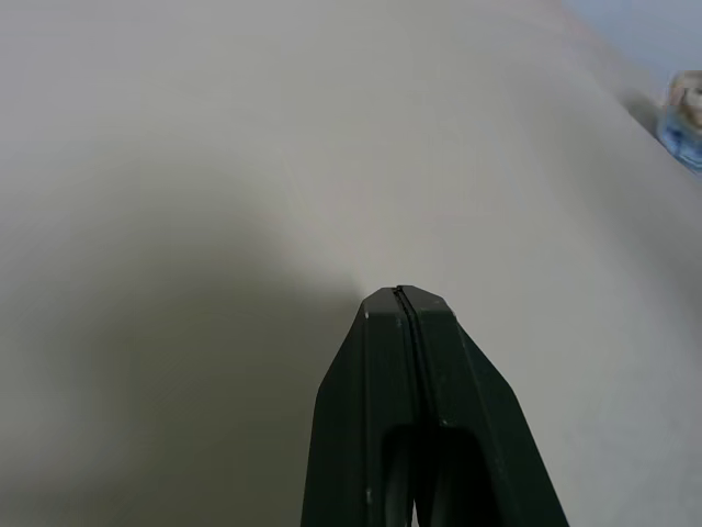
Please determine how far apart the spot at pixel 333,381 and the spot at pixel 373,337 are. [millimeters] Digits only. 9
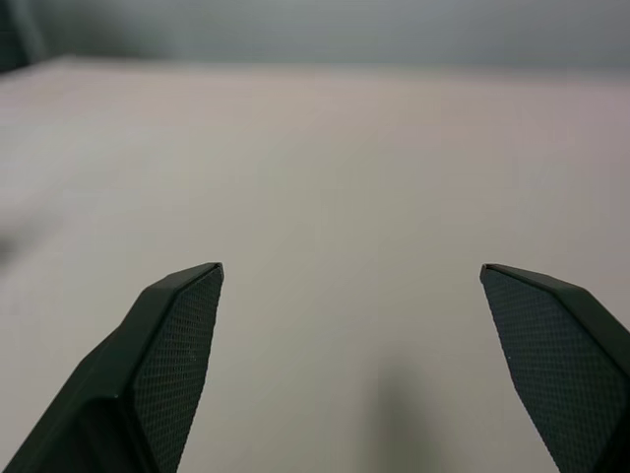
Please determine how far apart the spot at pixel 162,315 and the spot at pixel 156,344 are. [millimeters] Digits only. 6
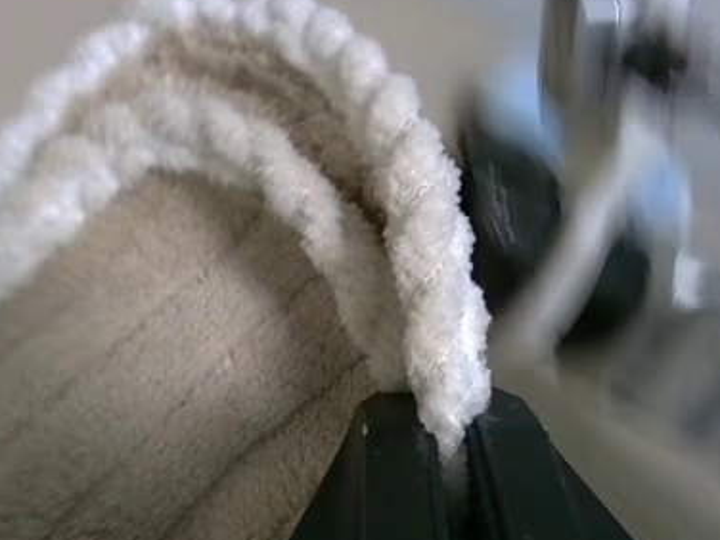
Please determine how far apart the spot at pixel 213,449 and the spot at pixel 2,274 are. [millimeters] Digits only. 40
